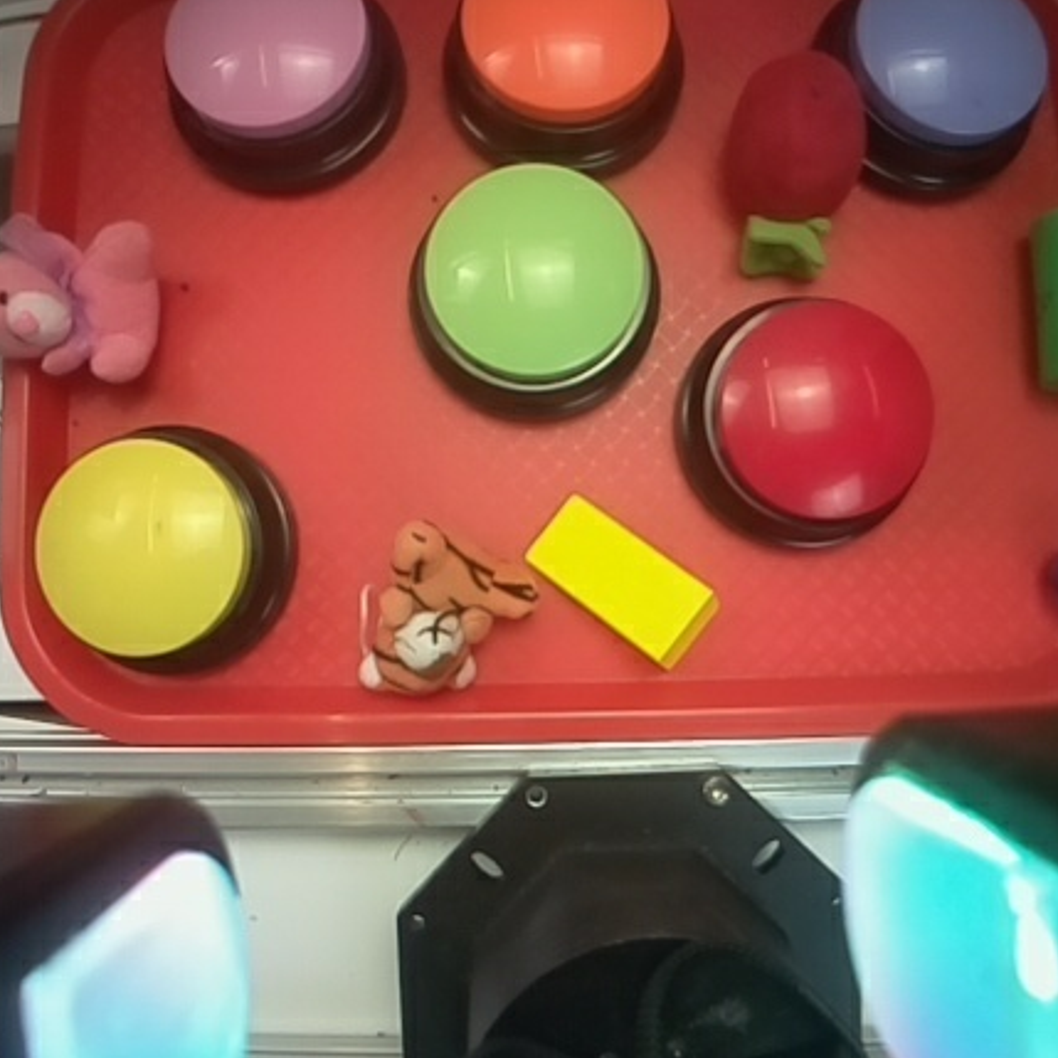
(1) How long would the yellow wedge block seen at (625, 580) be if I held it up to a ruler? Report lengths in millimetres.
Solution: 64 mm
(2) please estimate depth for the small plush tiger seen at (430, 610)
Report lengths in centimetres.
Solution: 25.9 cm
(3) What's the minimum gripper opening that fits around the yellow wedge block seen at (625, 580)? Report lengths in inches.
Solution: 1.2 in
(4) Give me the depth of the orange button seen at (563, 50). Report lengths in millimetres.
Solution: 258 mm
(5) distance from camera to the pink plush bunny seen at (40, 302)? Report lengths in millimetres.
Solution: 248 mm
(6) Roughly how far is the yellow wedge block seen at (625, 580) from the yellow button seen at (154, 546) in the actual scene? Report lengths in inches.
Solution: 6.0 in
